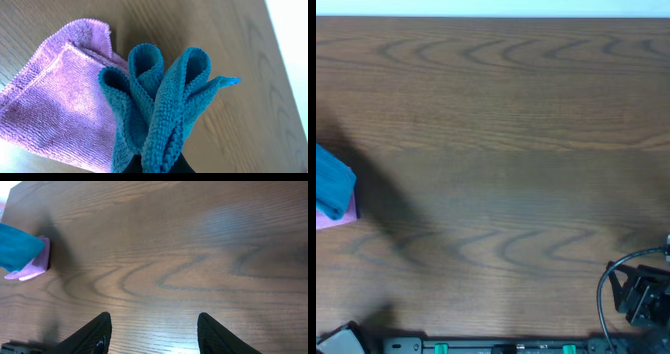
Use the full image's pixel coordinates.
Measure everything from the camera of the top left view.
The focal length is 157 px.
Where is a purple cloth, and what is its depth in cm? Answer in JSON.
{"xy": [62, 106], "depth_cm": 16.1}
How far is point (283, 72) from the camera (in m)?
0.47
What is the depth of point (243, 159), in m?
0.39
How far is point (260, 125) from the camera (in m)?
0.42
